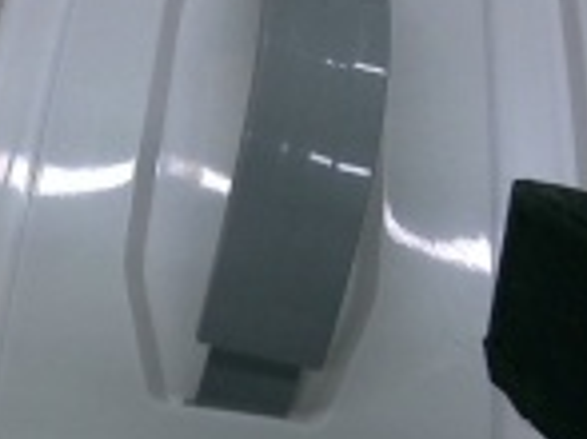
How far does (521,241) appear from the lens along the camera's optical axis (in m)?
0.097

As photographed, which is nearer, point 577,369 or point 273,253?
point 577,369

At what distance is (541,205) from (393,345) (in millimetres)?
102

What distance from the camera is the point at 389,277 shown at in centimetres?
19.9

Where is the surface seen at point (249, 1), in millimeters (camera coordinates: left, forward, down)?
(11, 221, -55)

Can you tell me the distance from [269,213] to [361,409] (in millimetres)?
49

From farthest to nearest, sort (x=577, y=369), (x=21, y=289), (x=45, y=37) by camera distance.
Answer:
1. (x=45, y=37)
2. (x=21, y=289)
3. (x=577, y=369)

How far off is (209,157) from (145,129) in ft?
0.055

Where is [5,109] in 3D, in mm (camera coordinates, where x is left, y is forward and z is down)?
(69, 200, -26)

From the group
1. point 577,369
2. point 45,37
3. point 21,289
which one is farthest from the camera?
point 45,37

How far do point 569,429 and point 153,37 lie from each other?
0.488ft

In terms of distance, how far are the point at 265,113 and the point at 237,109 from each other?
47mm

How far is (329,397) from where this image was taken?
0.186 m

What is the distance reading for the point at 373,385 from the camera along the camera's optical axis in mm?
189

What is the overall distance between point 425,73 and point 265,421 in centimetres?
9.3

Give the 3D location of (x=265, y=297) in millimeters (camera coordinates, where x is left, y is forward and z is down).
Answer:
(6, 164, 14)

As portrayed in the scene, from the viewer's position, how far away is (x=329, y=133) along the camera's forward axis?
164mm

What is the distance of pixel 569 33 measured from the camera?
0.745 feet

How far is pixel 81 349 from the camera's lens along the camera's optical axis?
182 millimetres

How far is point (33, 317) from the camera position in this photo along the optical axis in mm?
184

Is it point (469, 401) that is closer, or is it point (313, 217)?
point (313, 217)

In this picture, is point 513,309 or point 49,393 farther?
point 49,393

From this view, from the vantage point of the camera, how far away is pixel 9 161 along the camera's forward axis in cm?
19.7
